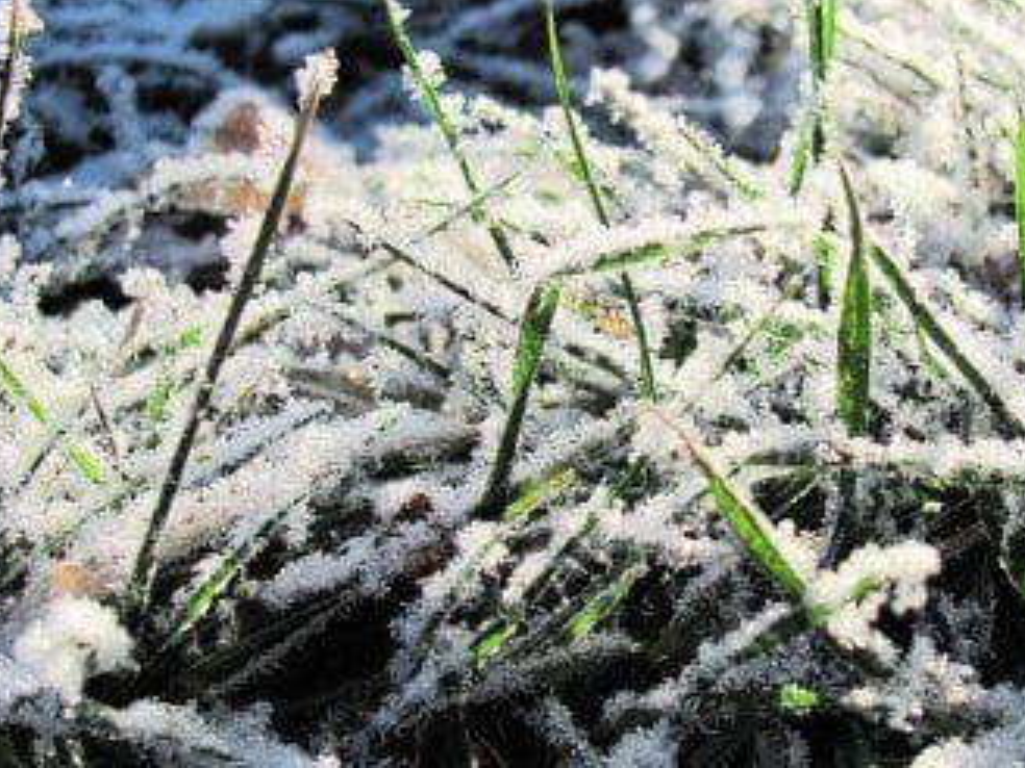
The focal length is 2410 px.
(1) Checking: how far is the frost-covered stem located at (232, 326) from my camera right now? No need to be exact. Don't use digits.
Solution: ten inches
